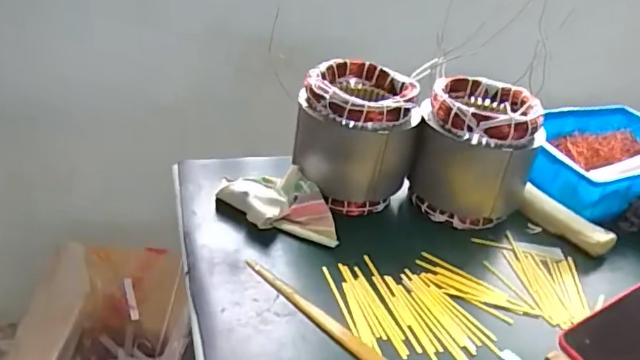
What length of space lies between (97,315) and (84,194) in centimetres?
48.6

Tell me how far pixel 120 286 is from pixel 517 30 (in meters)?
1.17

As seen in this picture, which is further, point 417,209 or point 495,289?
point 417,209

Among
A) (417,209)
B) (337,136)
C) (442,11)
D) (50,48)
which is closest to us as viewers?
(337,136)

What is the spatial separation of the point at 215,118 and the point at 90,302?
28.20 inches

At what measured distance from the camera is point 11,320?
130.9cm

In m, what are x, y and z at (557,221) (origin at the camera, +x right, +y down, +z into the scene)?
(0.318, 0.056, 0.701)

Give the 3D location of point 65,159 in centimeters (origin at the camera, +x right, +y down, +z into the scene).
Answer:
(-69.7, -5.5, 143.1)

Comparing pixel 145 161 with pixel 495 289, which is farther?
pixel 145 161

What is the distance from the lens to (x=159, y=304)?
3.397 feet

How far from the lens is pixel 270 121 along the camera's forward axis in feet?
5.11

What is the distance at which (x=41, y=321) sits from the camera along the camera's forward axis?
4.276 ft

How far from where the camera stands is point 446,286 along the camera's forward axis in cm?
59.7

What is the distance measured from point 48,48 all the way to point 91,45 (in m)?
0.14

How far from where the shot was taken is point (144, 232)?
55.19 inches

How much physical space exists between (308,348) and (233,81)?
1.11 metres

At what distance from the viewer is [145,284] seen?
3.524 ft

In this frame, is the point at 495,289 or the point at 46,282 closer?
the point at 495,289

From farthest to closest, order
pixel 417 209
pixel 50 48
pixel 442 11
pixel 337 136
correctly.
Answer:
1. pixel 50 48
2. pixel 442 11
3. pixel 417 209
4. pixel 337 136

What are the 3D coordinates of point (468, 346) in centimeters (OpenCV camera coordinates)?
(14.8, 16.7, 52.5)

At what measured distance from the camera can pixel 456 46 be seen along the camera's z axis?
138.6 centimetres

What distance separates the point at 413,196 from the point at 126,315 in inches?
25.37

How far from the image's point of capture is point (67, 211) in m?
1.42
